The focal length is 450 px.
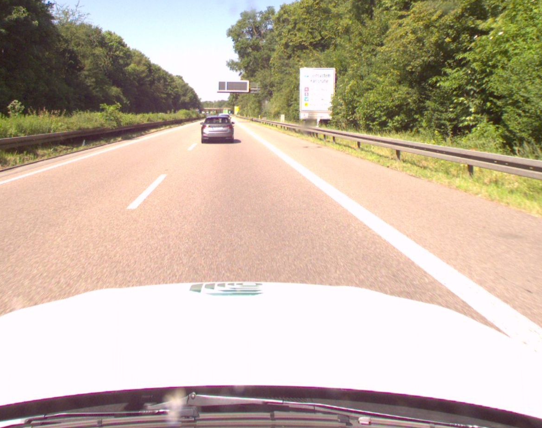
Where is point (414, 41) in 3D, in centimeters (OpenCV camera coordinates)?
(516, -612, 1600)

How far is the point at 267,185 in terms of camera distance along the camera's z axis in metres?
9.50

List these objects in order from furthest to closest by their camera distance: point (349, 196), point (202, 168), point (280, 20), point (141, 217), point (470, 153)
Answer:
point (280, 20), point (202, 168), point (470, 153), point (349, 196), point (141, 217)

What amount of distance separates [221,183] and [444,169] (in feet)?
17.8

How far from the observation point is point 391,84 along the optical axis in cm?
1933

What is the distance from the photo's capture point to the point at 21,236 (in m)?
5.46

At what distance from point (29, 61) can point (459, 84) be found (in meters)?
49.6

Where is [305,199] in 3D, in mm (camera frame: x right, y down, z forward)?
(561, -264, 7989)

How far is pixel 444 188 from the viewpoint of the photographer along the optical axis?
9.21 meters

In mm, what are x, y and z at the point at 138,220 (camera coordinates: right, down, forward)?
(-1917, 93, 6412)

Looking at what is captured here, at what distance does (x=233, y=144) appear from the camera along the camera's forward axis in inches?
842

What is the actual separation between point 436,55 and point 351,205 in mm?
10954

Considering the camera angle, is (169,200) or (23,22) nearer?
(169,200)

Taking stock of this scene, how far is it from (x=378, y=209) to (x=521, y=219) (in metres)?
1.86

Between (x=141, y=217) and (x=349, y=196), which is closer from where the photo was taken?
(x=141, y=217)

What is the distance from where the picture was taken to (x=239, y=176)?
10.7 m

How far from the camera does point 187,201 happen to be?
7.76 m

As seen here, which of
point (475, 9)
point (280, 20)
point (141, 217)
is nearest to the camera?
point (141, 217)

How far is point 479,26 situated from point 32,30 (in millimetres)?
51565

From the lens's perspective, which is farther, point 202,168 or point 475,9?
point 475,9

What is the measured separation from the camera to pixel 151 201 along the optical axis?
25.5 ft

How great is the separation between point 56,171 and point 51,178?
133 cm

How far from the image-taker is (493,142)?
13.0 m
